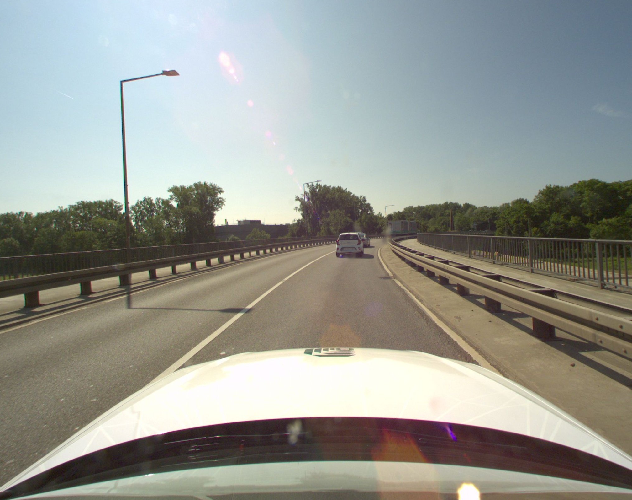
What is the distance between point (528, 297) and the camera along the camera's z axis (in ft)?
11.8

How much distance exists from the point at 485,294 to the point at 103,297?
8417 mm

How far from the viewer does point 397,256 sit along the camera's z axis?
16.1 metres

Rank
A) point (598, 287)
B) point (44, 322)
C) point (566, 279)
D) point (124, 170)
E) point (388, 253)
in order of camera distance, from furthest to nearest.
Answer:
point (388, 253) → point (124, 170) → point (566, 279) → point (598, 287) → point (44, 322)

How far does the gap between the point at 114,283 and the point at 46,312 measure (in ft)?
11.7

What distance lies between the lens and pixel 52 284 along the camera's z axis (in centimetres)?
687

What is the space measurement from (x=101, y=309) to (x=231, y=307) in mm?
2825

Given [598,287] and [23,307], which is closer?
[598,287]

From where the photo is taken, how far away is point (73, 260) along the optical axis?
10.8 metres

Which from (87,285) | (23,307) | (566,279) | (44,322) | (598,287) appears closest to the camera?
(44,322)

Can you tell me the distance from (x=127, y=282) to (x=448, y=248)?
14881 mm

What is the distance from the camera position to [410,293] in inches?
286

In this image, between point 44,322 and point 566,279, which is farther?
point 566,279

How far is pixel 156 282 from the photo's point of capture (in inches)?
393

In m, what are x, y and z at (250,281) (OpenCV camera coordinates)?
(-2.09, 1.00, 9.93)

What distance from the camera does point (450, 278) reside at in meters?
6.29

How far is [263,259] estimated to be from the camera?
18382 millimetres

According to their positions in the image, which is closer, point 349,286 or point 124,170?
point 349,286

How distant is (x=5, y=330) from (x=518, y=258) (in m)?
12.0

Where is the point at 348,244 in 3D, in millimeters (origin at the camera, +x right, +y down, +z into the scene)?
(1940, -346, 17897)

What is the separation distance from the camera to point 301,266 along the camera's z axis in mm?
13845

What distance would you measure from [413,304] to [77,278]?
785 centimetres

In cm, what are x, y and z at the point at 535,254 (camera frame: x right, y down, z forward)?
(610, 12, 826)
